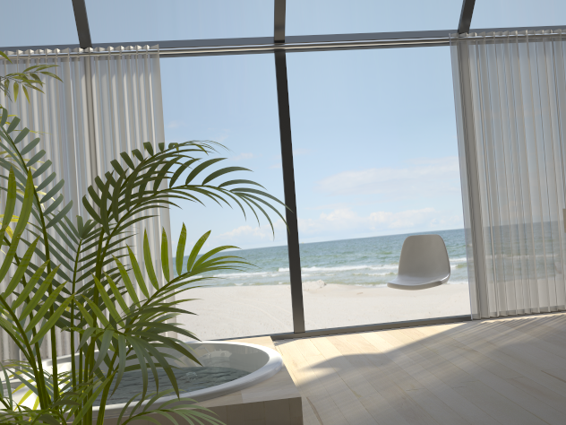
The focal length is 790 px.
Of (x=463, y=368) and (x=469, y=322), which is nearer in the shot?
(x=463, y=368)

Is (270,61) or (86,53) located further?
(270,61)

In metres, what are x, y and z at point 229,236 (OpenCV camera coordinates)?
(-1.05, 0.46, 15.88)

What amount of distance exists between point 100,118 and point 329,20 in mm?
11238

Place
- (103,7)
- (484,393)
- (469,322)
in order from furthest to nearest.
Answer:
(103,7) → (469,322) → (484,393)

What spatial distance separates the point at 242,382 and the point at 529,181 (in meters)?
3.03

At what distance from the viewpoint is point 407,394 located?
384 cm

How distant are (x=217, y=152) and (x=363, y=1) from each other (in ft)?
14.0

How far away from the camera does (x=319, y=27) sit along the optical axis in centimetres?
1595

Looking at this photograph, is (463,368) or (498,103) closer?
(463,368)

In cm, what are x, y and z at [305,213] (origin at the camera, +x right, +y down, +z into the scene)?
(46, 2, 1599)

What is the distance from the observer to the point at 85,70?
5.44m

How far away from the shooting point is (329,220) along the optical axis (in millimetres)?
16003

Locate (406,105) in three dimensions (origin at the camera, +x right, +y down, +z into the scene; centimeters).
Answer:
(249, -217, 1586)

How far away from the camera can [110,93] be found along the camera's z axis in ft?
17.8

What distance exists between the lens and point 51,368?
4.61 meters

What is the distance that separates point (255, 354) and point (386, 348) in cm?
95

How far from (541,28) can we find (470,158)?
118 centimetres

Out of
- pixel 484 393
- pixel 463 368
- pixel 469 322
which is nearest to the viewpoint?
pixel 484 393

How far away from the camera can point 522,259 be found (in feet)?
18.8

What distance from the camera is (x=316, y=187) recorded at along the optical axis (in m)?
16.0

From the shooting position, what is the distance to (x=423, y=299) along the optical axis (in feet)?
52.2

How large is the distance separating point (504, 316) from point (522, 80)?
1.75 m
